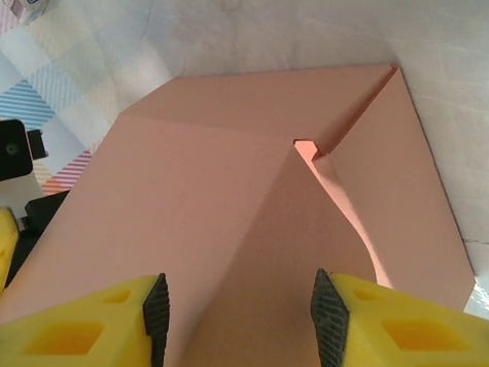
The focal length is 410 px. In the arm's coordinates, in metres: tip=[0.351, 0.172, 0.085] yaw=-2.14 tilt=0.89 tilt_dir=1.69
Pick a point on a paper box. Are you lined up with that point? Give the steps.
Paper box: pixel (233, 185)
Where the gripper would land if lowered straight down: (255, 279)
Error right in the picture: about -0.023 m
Error up in the picture: about -0.004 m
Picture right, in the arm's axes = (cos(yaw), sin(yaw)) = (cos(-2.14), sin(-2.14)) = (-0.539, -0.842)
Picture up, in the arm's axes = (-sin(yaw), cos(yaw)) = (0.842, -0.539)
Move = error right * picture right + error up * picture up = -0.023 * (-0.539, -0.842) + (-0.004) * (0.842, -0.539) = (0.009, 0.022) m
New position = tip + move = (0.351, 0.172) + (0.009, 0.022) = (0.360, 0.194) m
Distance to move = sqrt(0.009^2 + 0.022^2) = 0.024 m
Lined up (within 0.02 m)? 0.024 >= 0.02, so no
